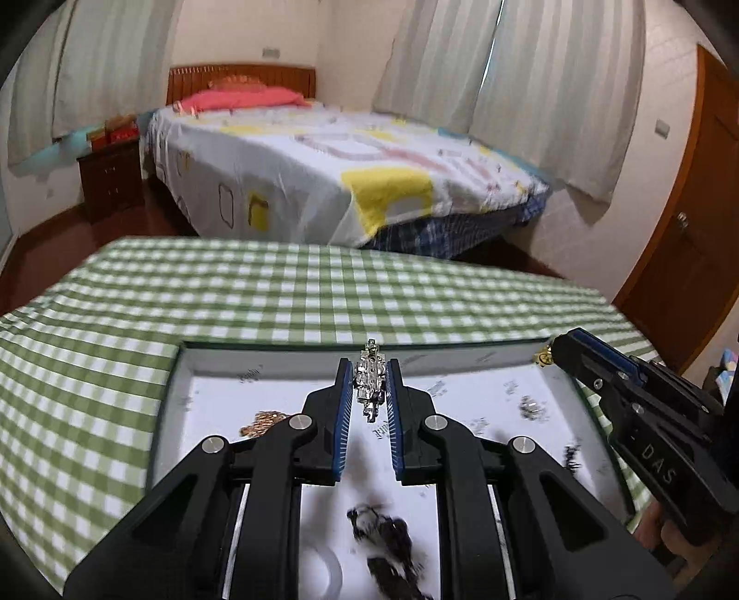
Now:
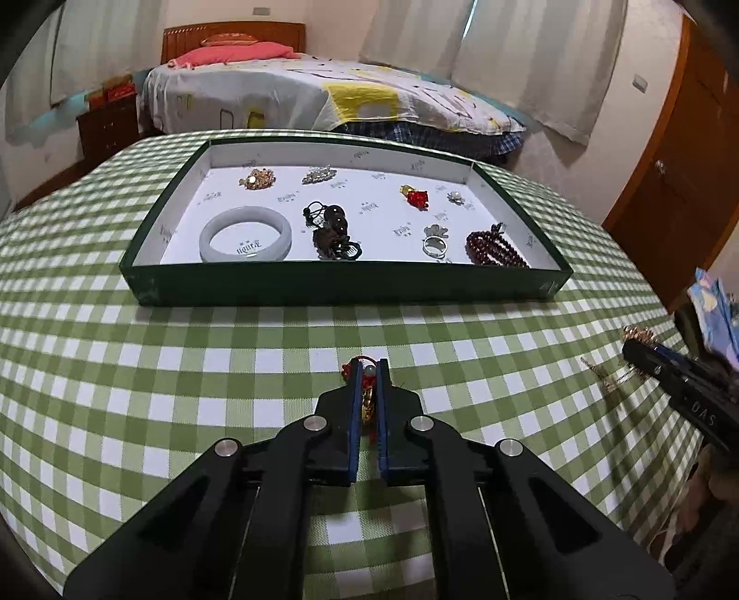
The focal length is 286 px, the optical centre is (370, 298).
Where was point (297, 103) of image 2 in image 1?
[310, 201]
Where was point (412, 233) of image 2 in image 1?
hidden
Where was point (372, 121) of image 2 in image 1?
[402, 222]
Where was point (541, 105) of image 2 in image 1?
[564, 161]
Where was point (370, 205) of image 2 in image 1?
hidden
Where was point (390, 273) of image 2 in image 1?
out of view
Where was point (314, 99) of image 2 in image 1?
[332, 200]
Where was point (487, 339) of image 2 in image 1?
out of view
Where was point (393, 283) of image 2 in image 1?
out of view
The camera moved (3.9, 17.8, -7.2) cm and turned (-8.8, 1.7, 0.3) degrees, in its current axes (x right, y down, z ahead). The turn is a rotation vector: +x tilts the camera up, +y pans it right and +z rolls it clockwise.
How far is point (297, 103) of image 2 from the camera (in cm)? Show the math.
Match in image 1: (310, 201)
Lens distortion: too large to triangulate
Estimated depth: about 46.4 cm
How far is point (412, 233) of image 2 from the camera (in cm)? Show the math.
Match in image 1: hidden, so can't triangulate
Estimated depth: about 23.9 cm
